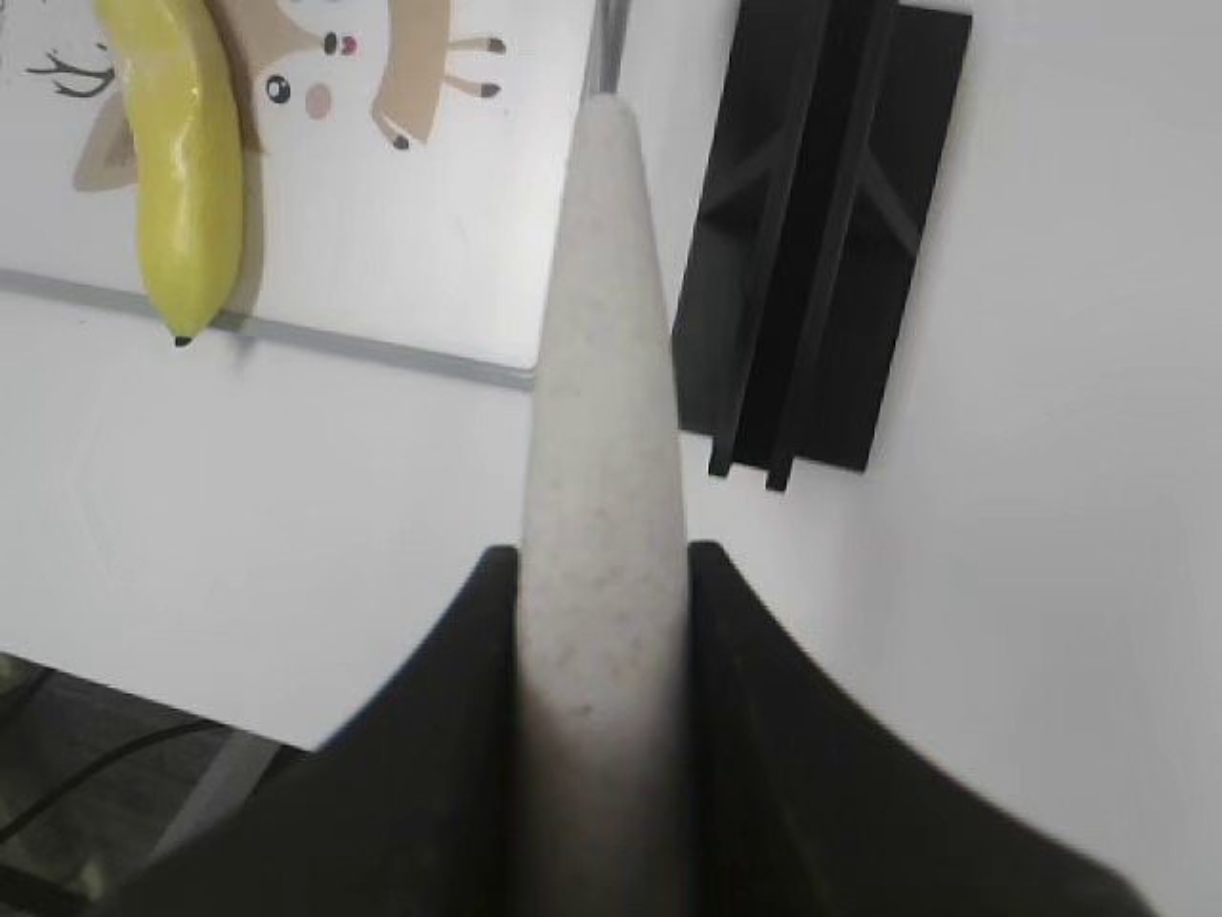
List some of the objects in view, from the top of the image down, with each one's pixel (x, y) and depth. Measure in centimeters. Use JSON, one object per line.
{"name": "yellow banana", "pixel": [170, 62], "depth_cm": 33.1}
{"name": "white deer placemat", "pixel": [405, 165], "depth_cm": 35.0}

